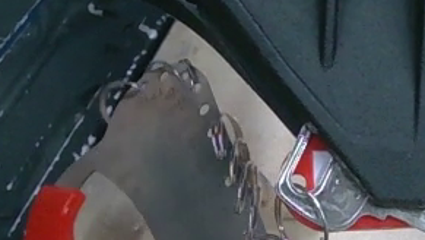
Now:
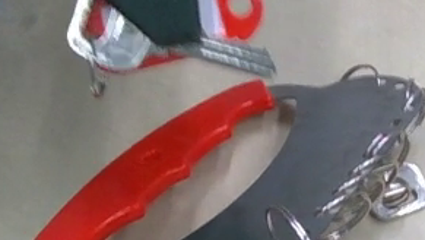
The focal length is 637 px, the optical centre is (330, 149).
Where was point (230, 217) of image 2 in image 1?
out of view
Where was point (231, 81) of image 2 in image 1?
hidden
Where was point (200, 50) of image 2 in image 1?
moved
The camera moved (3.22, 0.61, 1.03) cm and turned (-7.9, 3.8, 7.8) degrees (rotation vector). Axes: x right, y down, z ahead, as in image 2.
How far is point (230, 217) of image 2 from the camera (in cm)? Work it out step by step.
In image 1: out of view, so can't triangulate
Depth ≈ 18.7 cm
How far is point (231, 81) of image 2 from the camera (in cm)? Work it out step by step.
In image 1: hidden, so can't triangulate
Depth ≈ 25.8 cm
